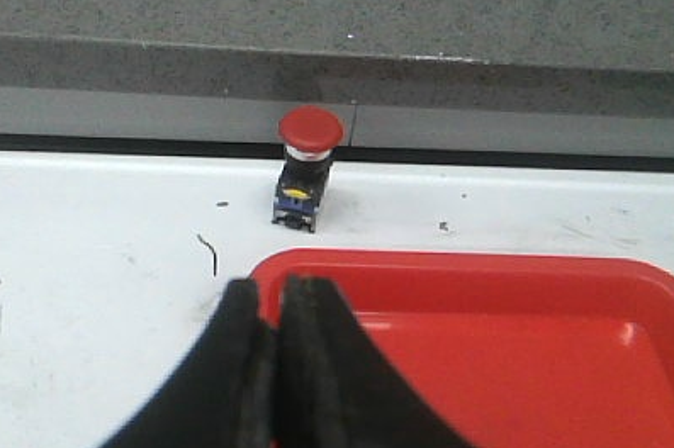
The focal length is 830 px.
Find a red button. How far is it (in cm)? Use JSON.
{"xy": [308, 167], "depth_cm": 50.3}
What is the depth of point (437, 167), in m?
0.598
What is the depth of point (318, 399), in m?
0.088
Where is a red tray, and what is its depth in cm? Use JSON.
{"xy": [505, 391], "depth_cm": 45.4}
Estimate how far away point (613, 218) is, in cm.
57.1
